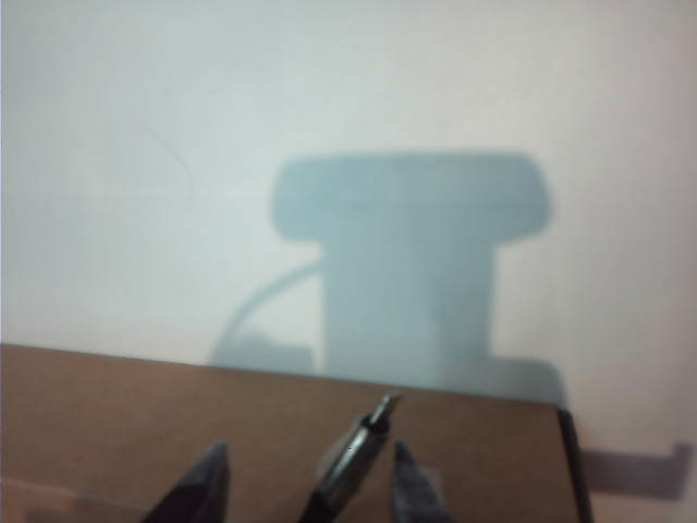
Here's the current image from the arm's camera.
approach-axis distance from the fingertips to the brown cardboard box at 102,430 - 41mm
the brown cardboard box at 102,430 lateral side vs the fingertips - left
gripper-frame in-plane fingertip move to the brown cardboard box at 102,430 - left by 68mm, down by 38mm
